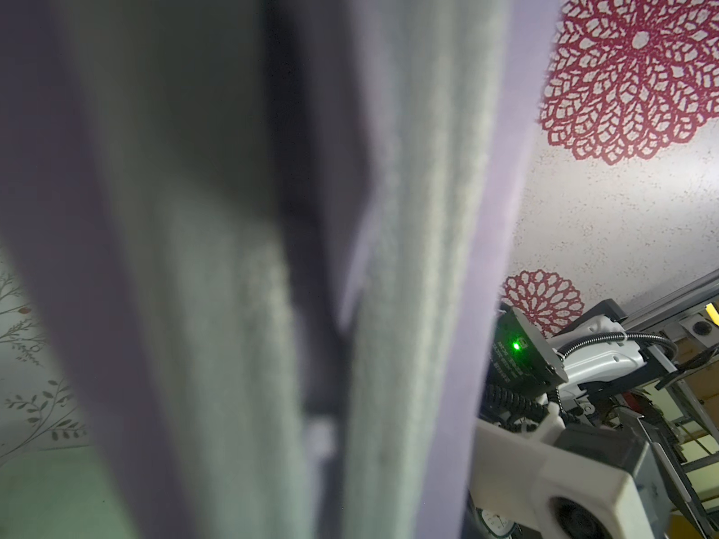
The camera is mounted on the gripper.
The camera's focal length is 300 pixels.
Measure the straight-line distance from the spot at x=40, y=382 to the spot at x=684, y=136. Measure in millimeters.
956
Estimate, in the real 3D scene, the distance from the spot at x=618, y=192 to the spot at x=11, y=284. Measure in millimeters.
897
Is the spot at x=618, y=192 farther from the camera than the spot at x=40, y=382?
Yes
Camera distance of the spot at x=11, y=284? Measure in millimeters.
250
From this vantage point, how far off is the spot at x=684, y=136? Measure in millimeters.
567
